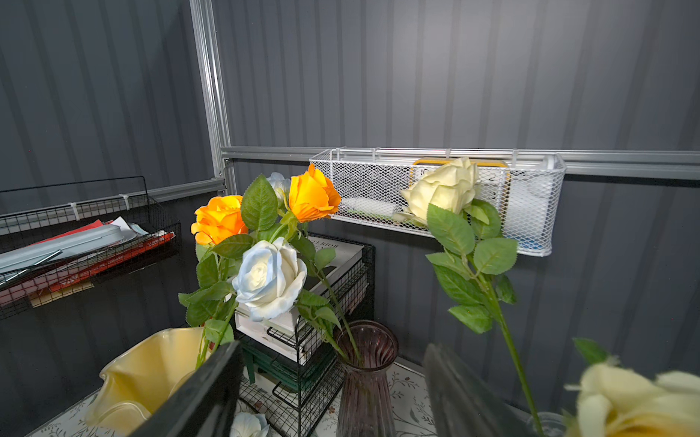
### How far does the camera sit from pixel (363,101), in cm? Roughly is fine. Don't use digits.
fifty-three centimetres

### farther from camera: the purple vase @ (366,381) or the single blue-white rose @ (269,280)?
the purple vase

### Which has the larger depth value, pixel (586,386) or pixel (108,183)?
pixel (108,183)

### Report the depth value at pixel (593,90). (Unit: cm) Roughly is fine. Don't use digits.
thirty-seven centimetres

### When you look at this photo, can you tell me which of the two, pixel (221,172) or pixel (230,285), is positioned farther away from the camera that took it?
pixel (221,172)

### Is pixel (407,416) at less than 100 centimetres from the camera?
yes

### how far between pixel (108,183) and the purple vase @ (366,381)
(Unit: cm) Roughly is fine. Don't use digits.
sixty-seven centimetres

